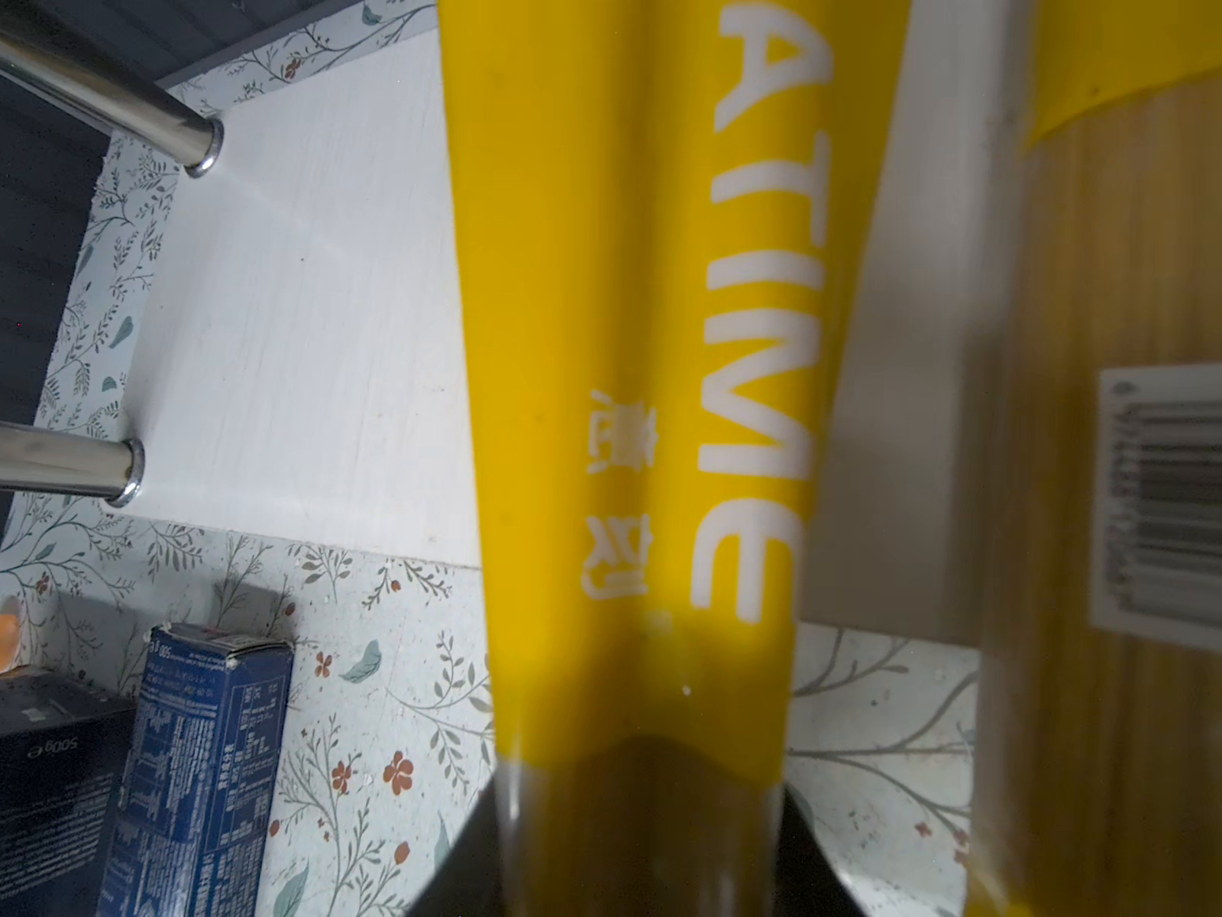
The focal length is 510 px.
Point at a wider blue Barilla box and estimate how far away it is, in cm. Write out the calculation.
Position in the image: (183, 867)
Edges: (126, 767), (272, 792)
Size in the image = sqrt((272 - 126)**2 + (792 - 767)**2) = 148 px
Actual size ~ 6.9 cm
Distance from the camera = focal length * actual size / size in the image = 510 * 6.9 / 148 = 23.8 cm
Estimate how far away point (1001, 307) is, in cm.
11.1
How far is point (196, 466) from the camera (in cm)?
22.1
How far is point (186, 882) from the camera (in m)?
0.23
